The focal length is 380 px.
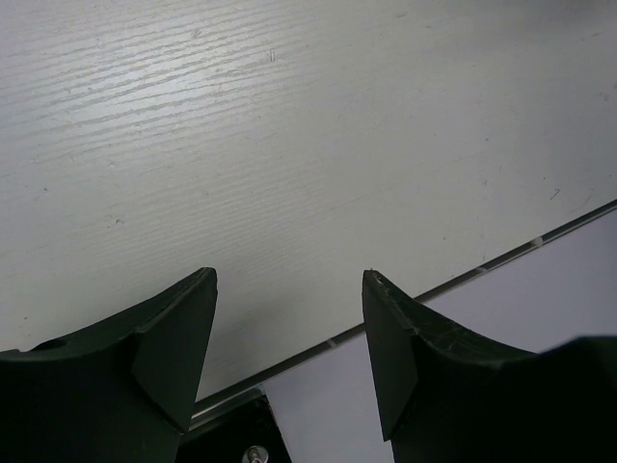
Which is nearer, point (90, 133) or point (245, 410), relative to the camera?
point (90, 133)

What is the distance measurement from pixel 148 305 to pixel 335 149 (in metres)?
0.193

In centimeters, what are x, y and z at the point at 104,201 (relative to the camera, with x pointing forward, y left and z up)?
(22.4, 11.7, 2.0)

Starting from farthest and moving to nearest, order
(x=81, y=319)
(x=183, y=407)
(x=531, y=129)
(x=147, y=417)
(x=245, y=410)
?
(x=531, y=129) > (x=245, y=410) > (x=81, y=319) > (x=183, y=407) > (x=147, y=417)

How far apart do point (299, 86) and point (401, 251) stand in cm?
14.4

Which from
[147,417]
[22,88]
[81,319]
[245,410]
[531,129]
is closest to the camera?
[147,417]

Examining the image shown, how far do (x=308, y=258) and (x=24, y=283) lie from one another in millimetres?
174

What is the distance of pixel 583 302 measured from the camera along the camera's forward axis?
372 millimetres

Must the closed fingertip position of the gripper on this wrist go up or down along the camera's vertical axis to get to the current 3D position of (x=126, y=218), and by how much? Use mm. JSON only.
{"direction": "up", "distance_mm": 27}

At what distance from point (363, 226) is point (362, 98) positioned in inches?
3.59

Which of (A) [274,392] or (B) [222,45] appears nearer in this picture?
(B) [222,45]

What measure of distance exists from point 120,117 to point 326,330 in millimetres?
198

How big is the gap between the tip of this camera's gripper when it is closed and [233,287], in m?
0.115

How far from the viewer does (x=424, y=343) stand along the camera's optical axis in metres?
0.077

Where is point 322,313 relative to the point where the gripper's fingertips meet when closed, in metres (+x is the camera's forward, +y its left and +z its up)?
(0.131, -0.021, -0.042)

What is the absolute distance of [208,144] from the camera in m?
0.239

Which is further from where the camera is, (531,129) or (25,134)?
(531,129)

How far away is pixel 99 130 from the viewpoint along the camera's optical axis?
218mm

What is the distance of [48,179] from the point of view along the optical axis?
21.3 centimetres

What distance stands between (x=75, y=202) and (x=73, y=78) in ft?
0.227

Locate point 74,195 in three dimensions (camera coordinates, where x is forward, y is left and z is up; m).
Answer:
(0.218, 0.132, 0.023)

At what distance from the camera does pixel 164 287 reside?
24.1 centimetres

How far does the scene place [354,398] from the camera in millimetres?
298

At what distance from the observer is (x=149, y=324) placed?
90 mm

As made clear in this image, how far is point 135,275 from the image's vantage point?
23.5 centimetres

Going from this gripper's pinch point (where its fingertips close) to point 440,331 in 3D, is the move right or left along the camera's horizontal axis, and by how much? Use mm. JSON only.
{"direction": "right", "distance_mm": 37}

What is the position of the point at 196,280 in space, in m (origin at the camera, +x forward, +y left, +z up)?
(0.129, 0.036, -0.015)
